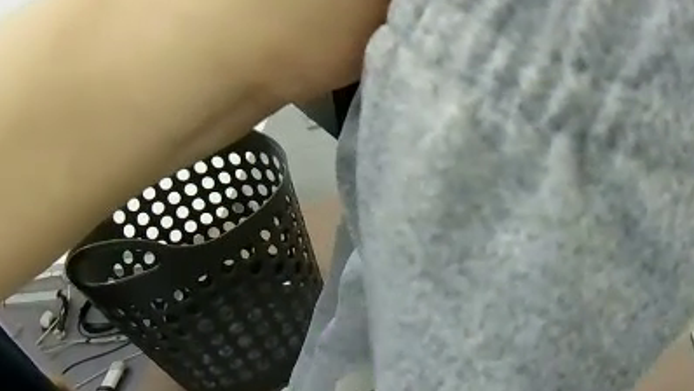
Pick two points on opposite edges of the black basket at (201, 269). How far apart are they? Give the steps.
Actual span ≈ 20.6 cm
Opposite edges: (144, 351), (296, 199)
Span in the image = √((296 − 144)² + (351 − 199)²) = 215 px
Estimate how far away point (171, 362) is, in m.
0.56
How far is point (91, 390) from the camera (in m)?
1.93
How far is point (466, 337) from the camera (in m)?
0.07
